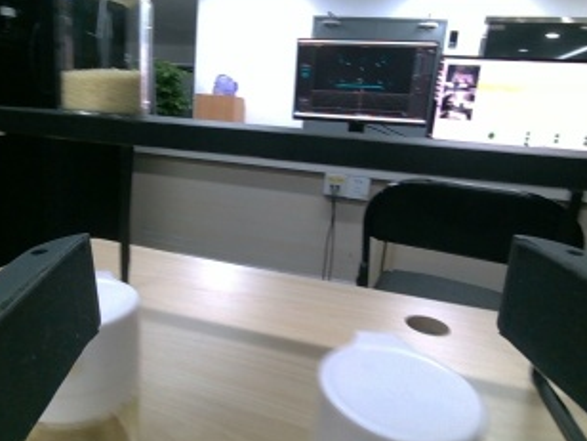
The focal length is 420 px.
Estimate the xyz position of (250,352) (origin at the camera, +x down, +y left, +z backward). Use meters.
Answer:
(0.130, 0.043, -0.405)

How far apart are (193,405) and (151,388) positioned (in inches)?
1.64

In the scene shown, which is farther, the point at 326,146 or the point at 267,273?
the point at 267,273

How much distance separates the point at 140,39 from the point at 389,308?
0.425m

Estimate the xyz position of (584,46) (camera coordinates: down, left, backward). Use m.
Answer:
(-1.582, -2.635, -3.969)

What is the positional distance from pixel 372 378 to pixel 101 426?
13.2cm

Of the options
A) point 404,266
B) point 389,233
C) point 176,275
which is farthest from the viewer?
point 404,266

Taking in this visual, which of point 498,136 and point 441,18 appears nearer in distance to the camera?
point 498,136

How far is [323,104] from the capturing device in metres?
1.903

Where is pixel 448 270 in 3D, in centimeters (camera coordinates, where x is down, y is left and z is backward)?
(17.4, -54.0, -149.6)

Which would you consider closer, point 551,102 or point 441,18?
point 551,102

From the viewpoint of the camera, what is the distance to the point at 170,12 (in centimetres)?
481.8

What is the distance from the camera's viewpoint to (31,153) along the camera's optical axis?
1466mm

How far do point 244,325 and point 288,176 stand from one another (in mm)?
1226

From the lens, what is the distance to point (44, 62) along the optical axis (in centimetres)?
139.2

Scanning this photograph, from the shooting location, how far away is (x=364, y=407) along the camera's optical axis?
144mm

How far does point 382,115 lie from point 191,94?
358.7 cm

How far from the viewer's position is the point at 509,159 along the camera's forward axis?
8.13 inches

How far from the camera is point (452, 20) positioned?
414.6cm

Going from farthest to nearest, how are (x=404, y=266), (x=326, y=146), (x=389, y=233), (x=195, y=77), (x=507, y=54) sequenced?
(x=195, y=77)
(x=507, y=54)
(x=404, y=266)
(x=389, y=233)
(x=326, y=146)

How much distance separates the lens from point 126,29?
0.253 metres

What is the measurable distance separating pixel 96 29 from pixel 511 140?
5.806 ft

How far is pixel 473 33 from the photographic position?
4130 millimetres
